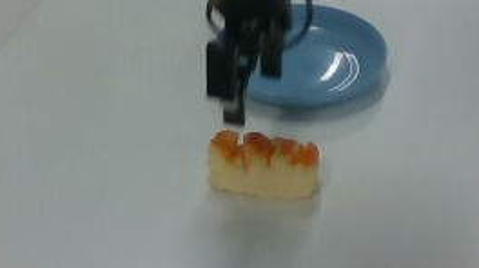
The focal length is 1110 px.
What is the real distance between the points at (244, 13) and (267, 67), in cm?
13.9
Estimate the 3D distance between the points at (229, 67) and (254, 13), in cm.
5.4
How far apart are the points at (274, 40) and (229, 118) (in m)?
0.104
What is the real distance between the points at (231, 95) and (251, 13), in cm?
7.7
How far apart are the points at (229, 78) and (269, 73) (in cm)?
13.5
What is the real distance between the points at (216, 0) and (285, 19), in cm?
11.9
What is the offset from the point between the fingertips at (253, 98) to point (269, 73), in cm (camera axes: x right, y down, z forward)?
2.0, -2.6, 2.9
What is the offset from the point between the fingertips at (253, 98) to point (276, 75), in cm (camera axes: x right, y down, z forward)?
2.7, -2.4, 2.5
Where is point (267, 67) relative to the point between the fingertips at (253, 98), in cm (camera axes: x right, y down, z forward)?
1.8, -3.2, 2.6
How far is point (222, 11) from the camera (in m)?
1.010
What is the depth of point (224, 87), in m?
1.029
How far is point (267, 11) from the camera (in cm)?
100.0
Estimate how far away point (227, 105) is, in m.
1.047
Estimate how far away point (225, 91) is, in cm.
102.0
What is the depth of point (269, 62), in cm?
112.0
